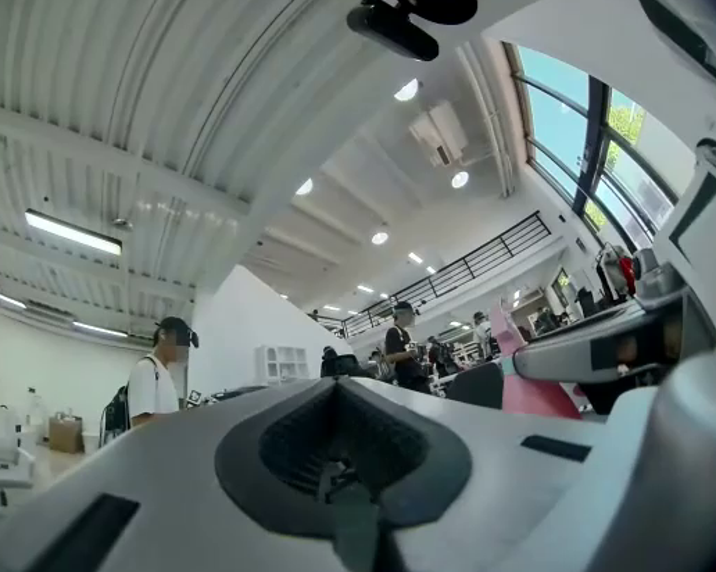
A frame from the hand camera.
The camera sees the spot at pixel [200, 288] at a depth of 2.51 m.
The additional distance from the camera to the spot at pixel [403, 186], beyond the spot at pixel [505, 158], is 1.85 m.
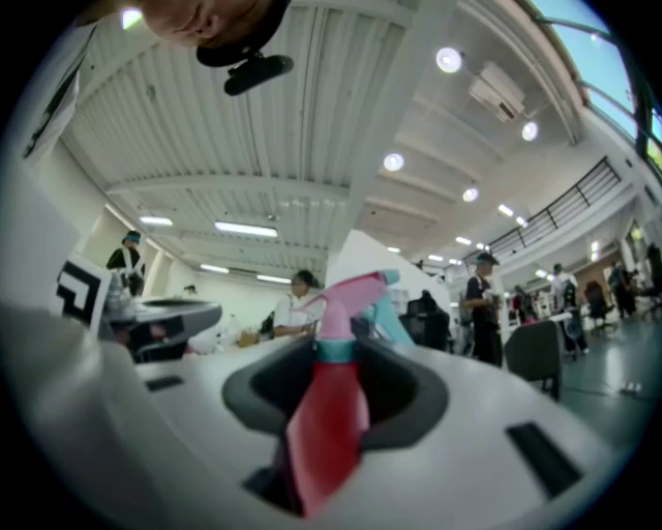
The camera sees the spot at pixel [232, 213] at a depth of 2.62 m.
